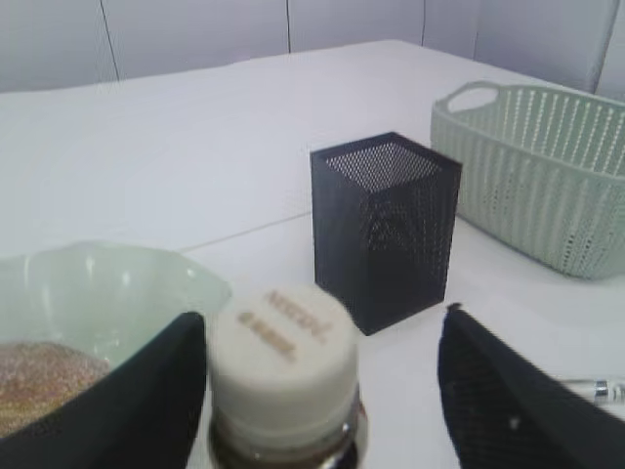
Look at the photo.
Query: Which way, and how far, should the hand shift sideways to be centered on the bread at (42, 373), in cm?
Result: left: 12.7 centimetres
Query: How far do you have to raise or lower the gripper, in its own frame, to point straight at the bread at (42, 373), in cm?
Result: down: 7.4 centimetres
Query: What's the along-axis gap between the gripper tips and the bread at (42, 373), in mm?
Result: 81 millimetres
